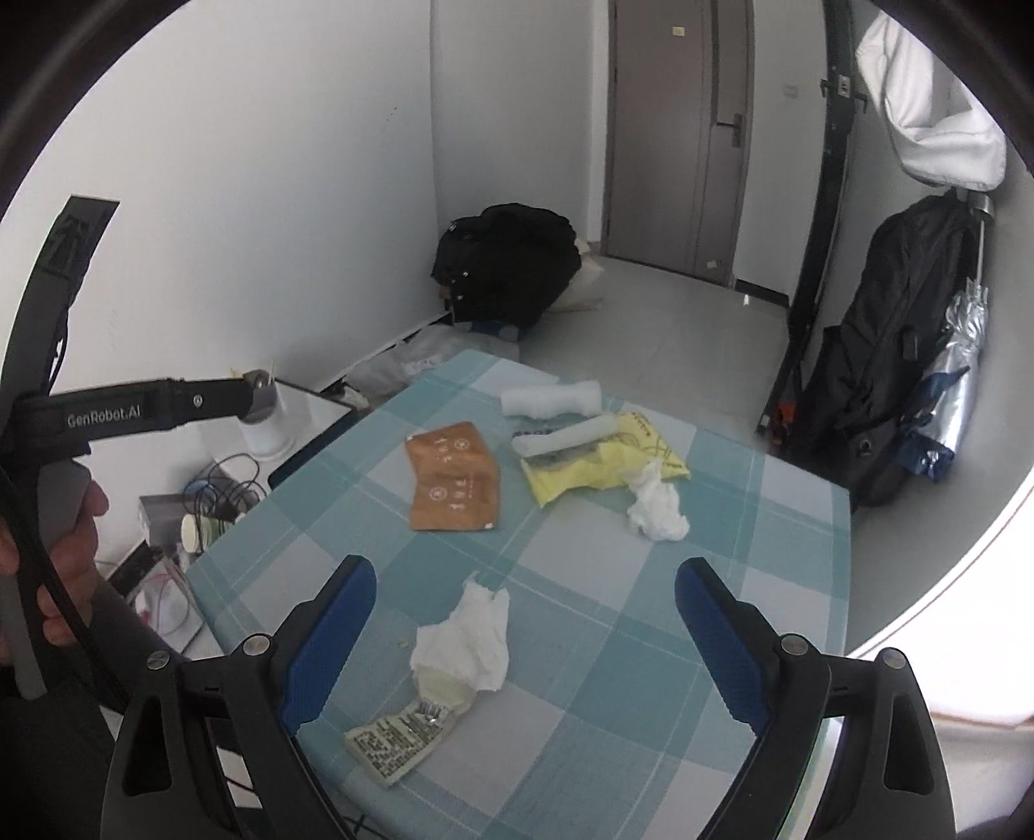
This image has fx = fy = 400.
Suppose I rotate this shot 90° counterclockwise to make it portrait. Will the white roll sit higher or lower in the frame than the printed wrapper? higher
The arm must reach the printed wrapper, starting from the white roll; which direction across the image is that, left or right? left
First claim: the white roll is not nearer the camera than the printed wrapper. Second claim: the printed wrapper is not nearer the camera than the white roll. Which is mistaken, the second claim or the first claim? the second claim
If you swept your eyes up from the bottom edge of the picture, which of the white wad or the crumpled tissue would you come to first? the crumpled tissue
